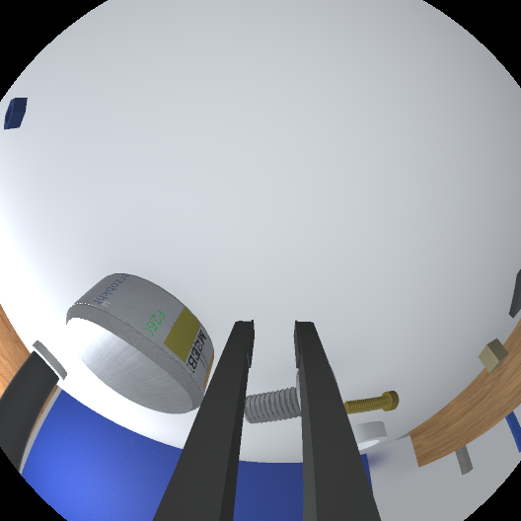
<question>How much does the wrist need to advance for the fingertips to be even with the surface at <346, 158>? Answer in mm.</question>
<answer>approximately 12 millimetres</answer>
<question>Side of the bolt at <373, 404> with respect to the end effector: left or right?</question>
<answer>right</answer>
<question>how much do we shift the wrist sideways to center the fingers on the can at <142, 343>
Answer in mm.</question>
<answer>46 millimetres left</answer>
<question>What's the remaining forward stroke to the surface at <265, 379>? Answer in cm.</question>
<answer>approximately 1.1 centimetres</answer>
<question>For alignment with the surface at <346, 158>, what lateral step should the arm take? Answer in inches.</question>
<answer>1.0 inches right</answer>
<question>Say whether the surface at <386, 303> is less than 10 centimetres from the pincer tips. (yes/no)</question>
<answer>yes</answer>
